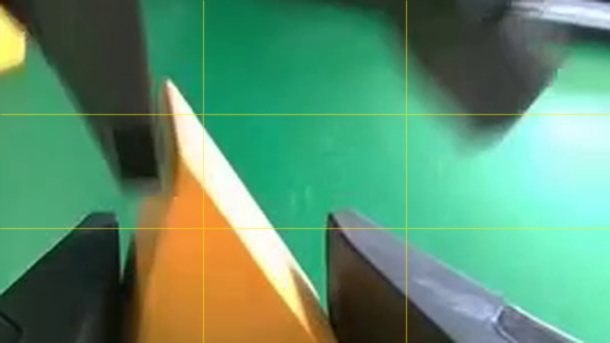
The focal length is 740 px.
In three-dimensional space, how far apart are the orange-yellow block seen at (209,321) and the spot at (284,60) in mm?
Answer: 373
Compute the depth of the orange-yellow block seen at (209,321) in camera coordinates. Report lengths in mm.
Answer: 85
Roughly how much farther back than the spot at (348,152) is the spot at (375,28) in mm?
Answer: 89
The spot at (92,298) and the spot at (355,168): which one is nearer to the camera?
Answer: spot at (92,298)
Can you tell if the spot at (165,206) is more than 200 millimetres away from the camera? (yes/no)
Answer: no
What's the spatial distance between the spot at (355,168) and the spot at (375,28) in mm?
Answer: 134
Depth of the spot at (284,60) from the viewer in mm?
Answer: 449
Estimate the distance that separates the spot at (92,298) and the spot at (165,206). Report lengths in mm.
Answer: 14
